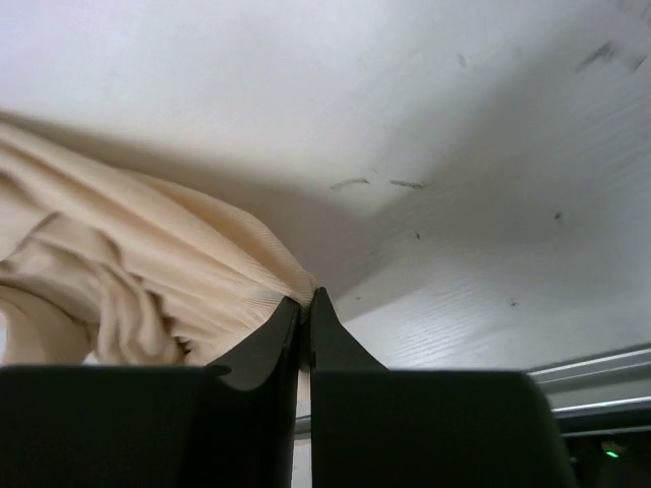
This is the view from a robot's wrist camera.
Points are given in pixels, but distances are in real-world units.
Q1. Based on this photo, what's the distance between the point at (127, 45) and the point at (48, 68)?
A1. 4 centimetres

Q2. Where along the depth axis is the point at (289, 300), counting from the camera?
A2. 13 centimetres

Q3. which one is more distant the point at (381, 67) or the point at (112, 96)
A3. The point at (112, 96)

